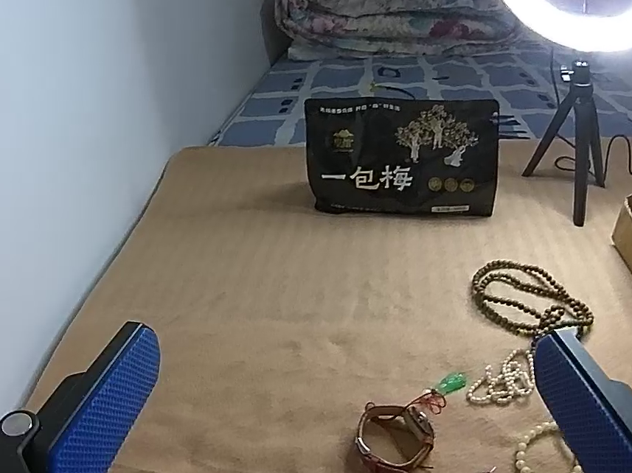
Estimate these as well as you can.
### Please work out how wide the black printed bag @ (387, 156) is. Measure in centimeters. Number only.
14.1

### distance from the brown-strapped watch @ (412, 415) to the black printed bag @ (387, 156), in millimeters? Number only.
319

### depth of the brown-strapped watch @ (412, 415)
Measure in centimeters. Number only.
31.8

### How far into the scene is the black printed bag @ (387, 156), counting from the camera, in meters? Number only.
0.551

